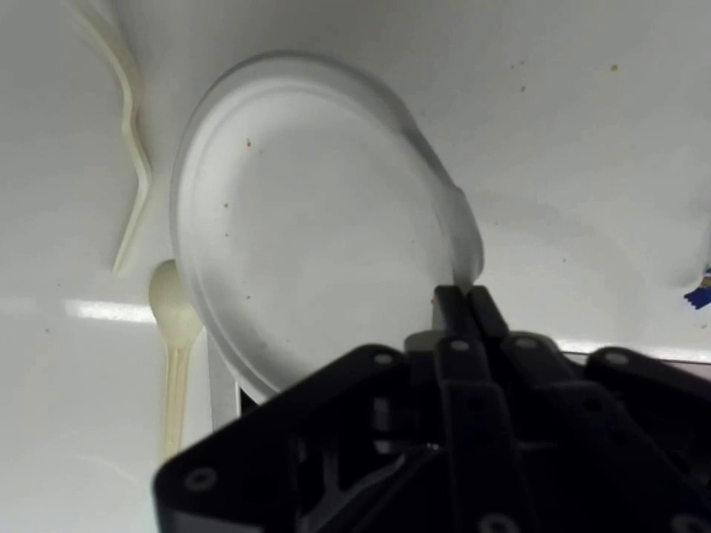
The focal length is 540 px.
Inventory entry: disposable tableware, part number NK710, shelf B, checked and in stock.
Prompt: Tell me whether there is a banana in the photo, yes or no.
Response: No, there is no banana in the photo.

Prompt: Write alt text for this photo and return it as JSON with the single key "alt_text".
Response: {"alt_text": "A black robotic gripper at the edge of a tilted white plate, with pale utensils to the left on a white surface dotted with crumbs."}

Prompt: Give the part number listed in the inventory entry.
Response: NK710

Prompt: The spoon @ (178, 312) or the plate @ (335, 222), which one's closer?
Response: The plate

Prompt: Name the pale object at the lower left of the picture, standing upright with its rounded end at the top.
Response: A spoon

